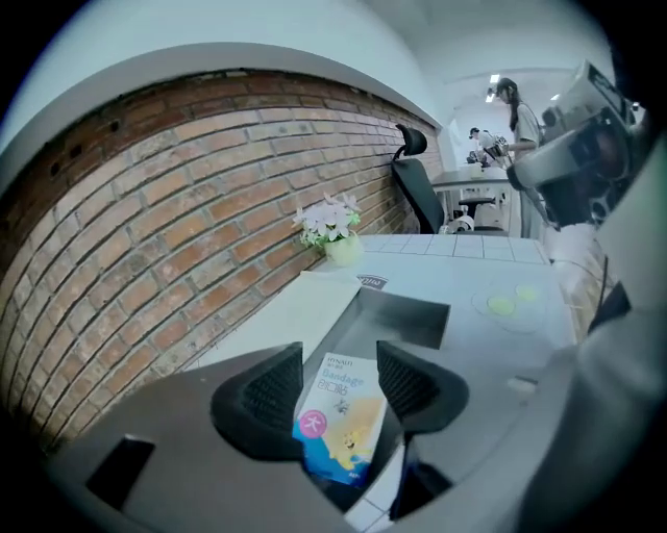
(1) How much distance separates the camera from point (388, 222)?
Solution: 32.5 inches
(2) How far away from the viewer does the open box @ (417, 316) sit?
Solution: 7.9 inches
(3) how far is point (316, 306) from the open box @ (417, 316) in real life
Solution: 5.8 inches
